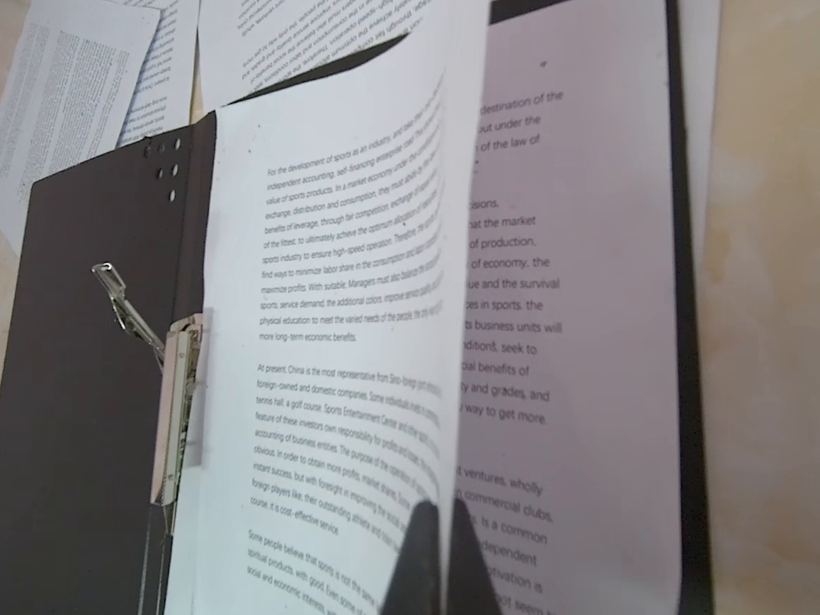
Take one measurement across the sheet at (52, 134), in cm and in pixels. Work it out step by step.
Actual span ~ 20.9 cm
Opposite edges: (14, 248), (97, 0)
Span in the image = sqrt((97 - 14)**2 + (248 - 0)**2) = 262 px
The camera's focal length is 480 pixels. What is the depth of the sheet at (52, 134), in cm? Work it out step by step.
Distance from the camera = focal length * actual span / span in the image = 480 * 20.9 / 262 = 38.3 cm
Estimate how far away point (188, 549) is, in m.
0.218
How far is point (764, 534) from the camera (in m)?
0.113
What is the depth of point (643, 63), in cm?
14.0
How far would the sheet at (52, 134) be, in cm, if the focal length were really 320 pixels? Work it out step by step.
Distance from the camera = focal length * actual span / span in the image = 320 * 20.9 / 262 = 25.5 cm
